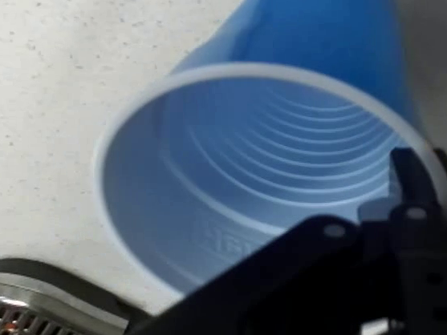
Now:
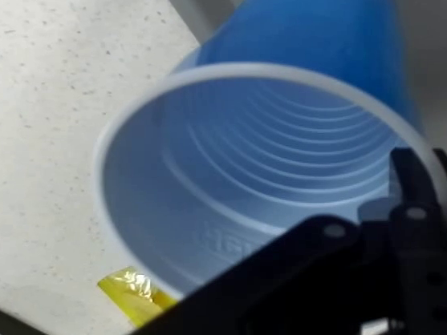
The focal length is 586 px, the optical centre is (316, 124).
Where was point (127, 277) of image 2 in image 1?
hidden
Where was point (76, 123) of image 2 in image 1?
[126, 58]
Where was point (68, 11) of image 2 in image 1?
out of view
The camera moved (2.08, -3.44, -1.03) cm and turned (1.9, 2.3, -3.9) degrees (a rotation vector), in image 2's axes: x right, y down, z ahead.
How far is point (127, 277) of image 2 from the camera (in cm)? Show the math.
In image 1: hidden, so can't triangulate
Depth by eye ≈ 37.1 cm
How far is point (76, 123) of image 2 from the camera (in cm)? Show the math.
In image 1: (126, 58)
Lens distortion: small
Without the rotation = (126, 58) rotated by (-1.9, -2.3, 3.9) degrees = (105, 63)
Shift in y = 63 − 123 = -60 px
Pixels from centre = 63 − 124 = -61 px
Depth = (focal length × move down − pixels from centre × move ahead) ÷ shift = (586 × (-3.44) − (-61) × (-1.03)) ÷ (-60) = (-2015.84 − 62.83) ÷ (-60) = -2078.67 ÷ (-60) = 34.6 cm
